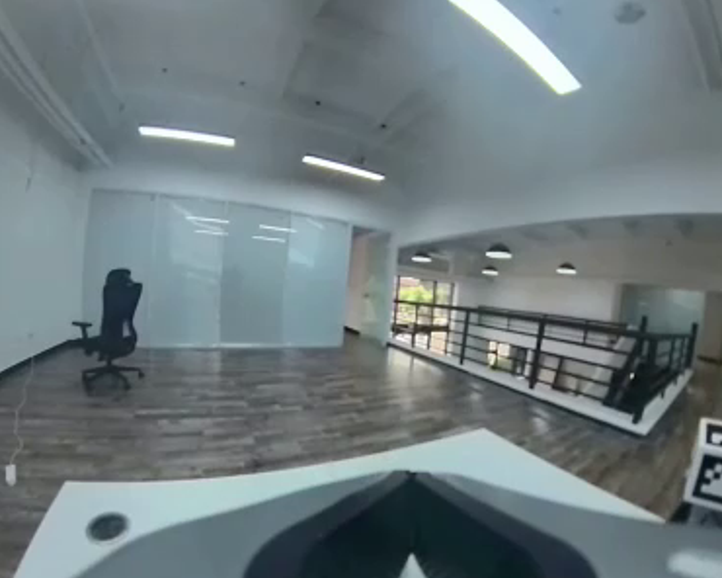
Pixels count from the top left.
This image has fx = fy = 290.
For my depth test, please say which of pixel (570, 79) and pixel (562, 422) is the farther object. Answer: pixel (562, 422)
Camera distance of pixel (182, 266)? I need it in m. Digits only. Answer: 3.95
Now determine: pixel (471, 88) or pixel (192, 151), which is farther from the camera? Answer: pixel (192, 151)
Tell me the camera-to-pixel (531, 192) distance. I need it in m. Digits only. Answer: 3.24
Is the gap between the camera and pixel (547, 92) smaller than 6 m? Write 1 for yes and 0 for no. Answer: 1
